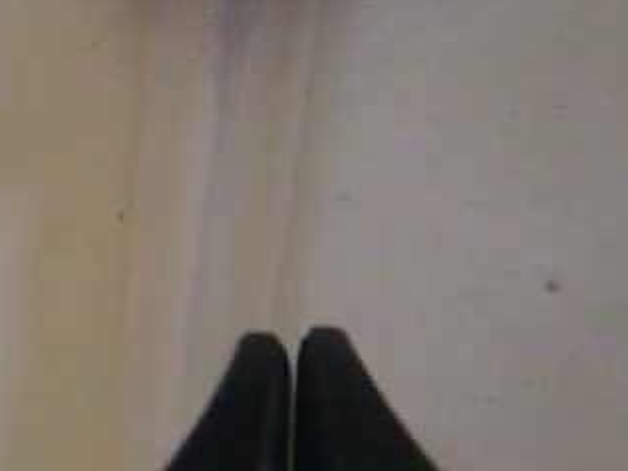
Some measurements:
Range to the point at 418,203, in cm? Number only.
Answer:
18.1
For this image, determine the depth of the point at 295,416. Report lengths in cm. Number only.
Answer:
10.0
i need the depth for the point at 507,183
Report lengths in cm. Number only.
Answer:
17.5
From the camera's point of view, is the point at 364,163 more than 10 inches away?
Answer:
no
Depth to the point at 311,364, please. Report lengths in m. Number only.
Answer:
0.107
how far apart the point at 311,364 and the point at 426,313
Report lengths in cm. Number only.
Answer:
8.4
